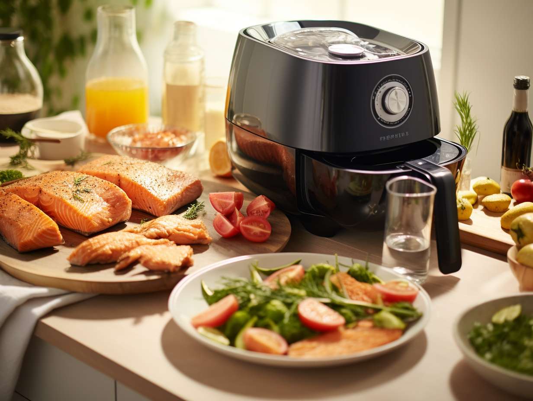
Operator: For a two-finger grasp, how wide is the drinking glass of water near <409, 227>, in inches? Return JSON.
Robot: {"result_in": 2}
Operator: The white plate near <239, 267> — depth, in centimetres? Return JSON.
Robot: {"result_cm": 111}
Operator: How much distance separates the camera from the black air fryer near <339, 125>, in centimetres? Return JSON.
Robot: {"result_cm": 114}
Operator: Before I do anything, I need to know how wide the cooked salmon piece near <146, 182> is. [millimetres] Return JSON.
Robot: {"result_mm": 65}
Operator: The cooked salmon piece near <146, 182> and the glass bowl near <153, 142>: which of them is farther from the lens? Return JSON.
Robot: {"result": "glass bowl"}
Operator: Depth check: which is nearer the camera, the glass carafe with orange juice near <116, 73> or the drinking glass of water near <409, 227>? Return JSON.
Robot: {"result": "drinking glass of water"}
